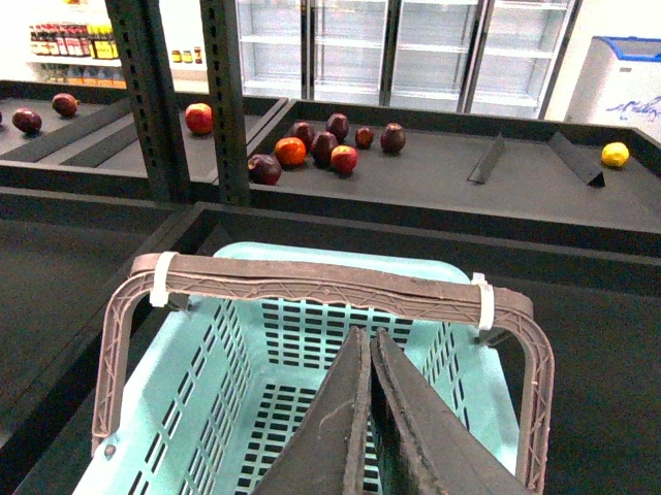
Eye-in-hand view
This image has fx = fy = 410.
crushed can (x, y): Not in this picture.
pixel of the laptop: Laptop not visible.
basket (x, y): column 207, row 371
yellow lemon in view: YES.
